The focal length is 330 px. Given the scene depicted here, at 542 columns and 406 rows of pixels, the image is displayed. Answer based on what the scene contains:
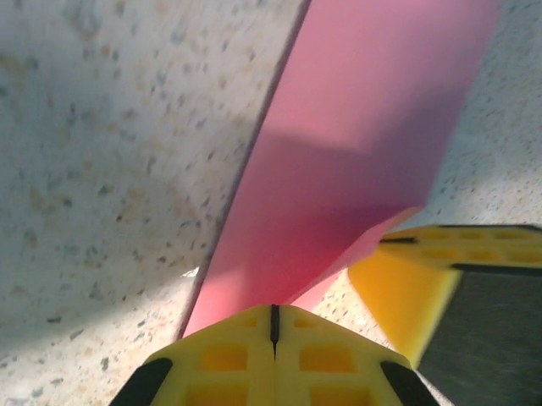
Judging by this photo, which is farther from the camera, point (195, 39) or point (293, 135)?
point (293, 135)

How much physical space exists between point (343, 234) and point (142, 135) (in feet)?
0.28

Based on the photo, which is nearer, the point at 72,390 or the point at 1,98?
the point at 1,98

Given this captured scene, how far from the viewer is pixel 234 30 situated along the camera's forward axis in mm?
92

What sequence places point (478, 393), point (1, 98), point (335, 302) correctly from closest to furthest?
point (1, 98)
point (478, 393)
point (335, 302)

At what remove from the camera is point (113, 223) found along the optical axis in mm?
89

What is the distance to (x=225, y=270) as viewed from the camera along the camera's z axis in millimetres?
112

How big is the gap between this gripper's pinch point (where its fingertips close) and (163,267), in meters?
0.04

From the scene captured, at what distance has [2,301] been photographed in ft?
0.26

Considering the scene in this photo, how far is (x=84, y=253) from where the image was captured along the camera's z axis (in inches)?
3.42

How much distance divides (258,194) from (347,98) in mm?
48

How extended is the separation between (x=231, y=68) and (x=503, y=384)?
117 millimetres

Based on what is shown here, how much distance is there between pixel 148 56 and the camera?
8.3 cm

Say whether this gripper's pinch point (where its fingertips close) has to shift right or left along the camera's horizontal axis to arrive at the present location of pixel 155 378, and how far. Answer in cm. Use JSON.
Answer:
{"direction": "left", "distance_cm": 2.2}

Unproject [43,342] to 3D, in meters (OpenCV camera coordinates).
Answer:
(-0.061, 0.038, 0.087)

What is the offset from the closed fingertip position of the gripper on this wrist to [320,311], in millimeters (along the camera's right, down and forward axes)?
(21, 14, 53)

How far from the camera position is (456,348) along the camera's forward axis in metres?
0.09

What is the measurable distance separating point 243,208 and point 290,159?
2.3cm

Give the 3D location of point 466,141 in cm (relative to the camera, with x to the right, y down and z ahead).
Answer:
(10.3, -3.2, 17.3)

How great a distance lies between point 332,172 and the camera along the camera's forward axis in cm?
12.5

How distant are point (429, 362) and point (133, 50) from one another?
119 mm

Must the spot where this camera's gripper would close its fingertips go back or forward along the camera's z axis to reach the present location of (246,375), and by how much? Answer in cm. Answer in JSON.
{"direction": "back", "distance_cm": 3.4}

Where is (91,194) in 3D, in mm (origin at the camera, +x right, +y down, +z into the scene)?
(-46, -2, 84)

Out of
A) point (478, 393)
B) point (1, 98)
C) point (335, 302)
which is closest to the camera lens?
point (1, 98)

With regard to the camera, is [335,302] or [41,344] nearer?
[41,344]

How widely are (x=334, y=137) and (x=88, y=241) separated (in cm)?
8.6

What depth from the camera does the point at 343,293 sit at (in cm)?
15.1
